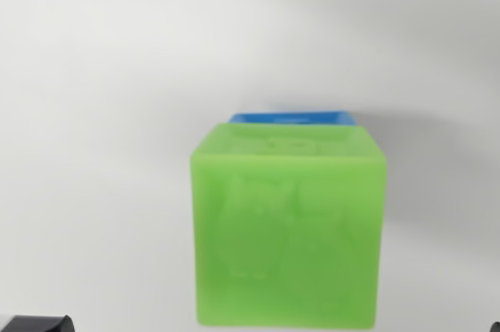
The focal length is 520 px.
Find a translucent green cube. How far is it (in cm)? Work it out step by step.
Location: (290, 197)
Edge pixels: (194, 223), (381, 228)
Apparent size = sqrt((381 - 194)^2 + (228 - 223)^2) = 187 px
Physical size ≈ 5.3 cm
Depth = focal length * physical size / apparent size = 520 * 5.3 / 187 = 14.7 cm
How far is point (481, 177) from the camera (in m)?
0.252
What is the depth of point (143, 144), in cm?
25.1
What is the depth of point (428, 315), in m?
0.273
